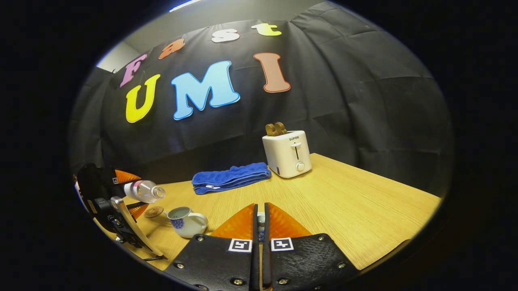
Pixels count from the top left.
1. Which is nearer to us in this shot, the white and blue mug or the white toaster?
The white and blue mug is nearer the lens.
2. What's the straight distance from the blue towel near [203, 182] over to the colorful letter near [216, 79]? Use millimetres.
Straight line: 608 millimeters.
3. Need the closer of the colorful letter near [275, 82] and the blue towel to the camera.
The blue towel, I think.
